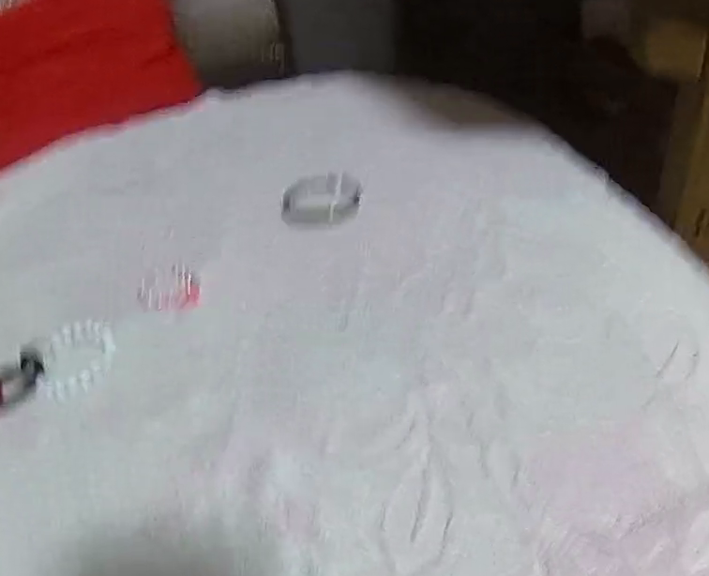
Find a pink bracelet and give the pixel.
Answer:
[169, 287]

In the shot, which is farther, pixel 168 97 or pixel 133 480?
pixel 168 97

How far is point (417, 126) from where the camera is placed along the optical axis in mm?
632

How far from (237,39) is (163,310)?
32.86 inches

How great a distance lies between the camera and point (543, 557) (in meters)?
0.25

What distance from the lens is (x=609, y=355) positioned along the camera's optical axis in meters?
0.35

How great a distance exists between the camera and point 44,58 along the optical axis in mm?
839

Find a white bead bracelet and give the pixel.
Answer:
[75,360]

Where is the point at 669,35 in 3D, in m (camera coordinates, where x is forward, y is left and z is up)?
(0.448, -0.292, 0.256)

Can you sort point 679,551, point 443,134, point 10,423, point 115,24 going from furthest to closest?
point 115,24 → point 443,134 → point 10,423 → point 679,551

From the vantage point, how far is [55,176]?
26.95 inches

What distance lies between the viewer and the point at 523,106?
38.01 inches

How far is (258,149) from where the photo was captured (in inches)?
24.58

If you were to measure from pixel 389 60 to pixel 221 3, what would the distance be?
1.225 feet

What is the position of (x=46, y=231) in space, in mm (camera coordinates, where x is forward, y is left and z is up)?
(561, 323, 78)

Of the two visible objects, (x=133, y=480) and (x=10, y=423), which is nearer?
(x=133, y=480)

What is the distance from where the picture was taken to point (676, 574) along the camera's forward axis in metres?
0.23

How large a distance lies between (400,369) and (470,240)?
14.8 cm

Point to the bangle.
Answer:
(322, 203)

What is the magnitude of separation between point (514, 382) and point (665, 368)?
10.8cm
